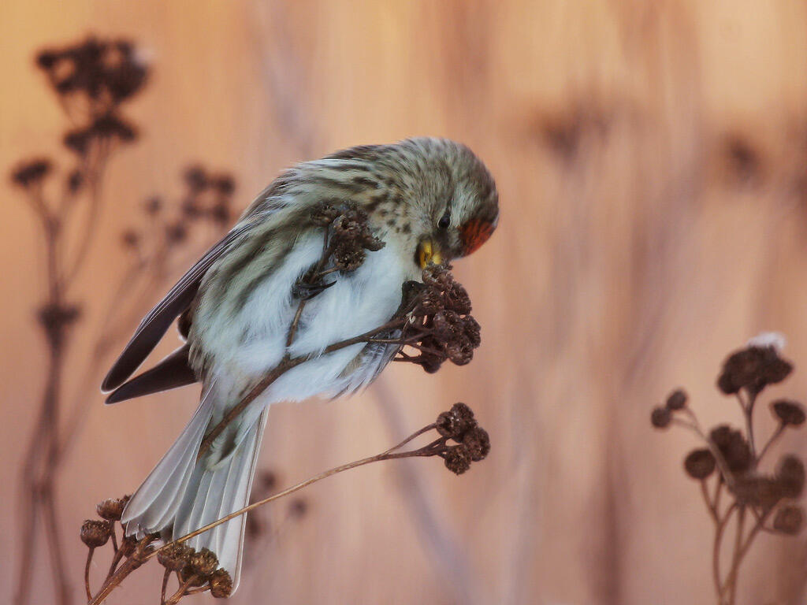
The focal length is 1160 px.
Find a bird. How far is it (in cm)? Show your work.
Location: (266, 305)
Endpoints: (124, 525), (440, 140)
Span in the image = √((440 - 124)² + (525 - 140)²) = 498 px
True span ≈ 10.8 cm
Depth = focal length · true span / span in the image = 1160 · 10.8 / 498 = 25.2 cm
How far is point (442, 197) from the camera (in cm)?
27.9
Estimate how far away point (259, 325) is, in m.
0.248
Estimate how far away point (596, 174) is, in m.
0.357
